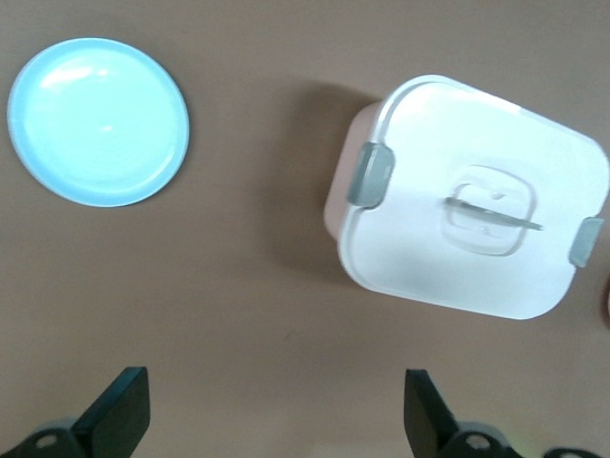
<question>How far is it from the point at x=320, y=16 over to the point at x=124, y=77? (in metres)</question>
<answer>Estimated: 0.246 meters.</answer>
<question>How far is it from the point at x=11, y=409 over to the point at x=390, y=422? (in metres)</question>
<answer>Estimated: 0.549 meters.</answer>
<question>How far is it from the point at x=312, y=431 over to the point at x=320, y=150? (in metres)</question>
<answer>Estimated: 0.435 meters.</answer>
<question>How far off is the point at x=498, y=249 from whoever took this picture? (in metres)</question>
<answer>Roughly 0.507 meters.</answer>
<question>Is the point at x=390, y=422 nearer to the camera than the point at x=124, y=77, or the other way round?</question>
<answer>That would be the point at x=124, y=77.</answer>
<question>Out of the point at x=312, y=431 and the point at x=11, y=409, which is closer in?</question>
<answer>The point at x=11, y=409 is closer.</answer>
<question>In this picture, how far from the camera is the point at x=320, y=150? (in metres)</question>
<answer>Close to 0.575 meters.</answer>
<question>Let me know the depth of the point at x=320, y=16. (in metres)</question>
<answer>Around 0.534 meters.</answer>
